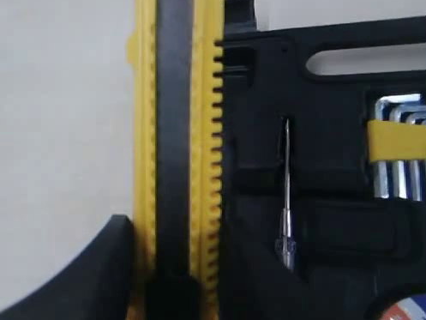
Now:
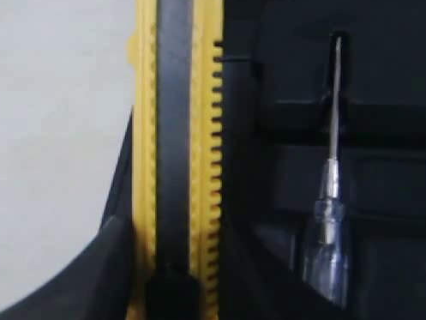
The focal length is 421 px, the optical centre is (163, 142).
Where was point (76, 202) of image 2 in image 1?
hidden
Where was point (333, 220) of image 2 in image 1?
[289, 252]
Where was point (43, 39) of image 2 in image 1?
[66, 114]
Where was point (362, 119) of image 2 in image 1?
[305, 179]
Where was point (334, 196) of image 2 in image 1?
[288, 235]
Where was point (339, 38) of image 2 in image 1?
[288, 120]
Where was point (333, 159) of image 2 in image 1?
[287, 209]
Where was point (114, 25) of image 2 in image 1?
[123, 102]
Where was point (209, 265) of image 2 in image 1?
moved
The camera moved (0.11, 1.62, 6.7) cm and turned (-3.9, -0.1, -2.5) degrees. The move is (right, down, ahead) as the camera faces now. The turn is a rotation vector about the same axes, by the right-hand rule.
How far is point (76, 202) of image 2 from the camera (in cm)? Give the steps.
In image 1: hidden, so can't triangulate
Estimated depth ≈ 21.0 cm
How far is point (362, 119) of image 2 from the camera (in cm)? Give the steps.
In image 1: (305, 179)
Lens distortion: small
With the camera's turn undone = (305, 179) rotated by (3.9, 0.1, 2.5) degrees = (304, 156)
Disparity in x = 304 − 362 = -58 px
Pixels from centre = 304 − 163 = 141 px
Depth = (focal length × move right − pixels from centre × move ahead) ÷ disparity = (421 × 0.11 − 141 × 6.7) ÷ (-58) = (46.31 − 944.7) ÷ (-58) = -898.39 ÷ (-58) = 15.5 cm
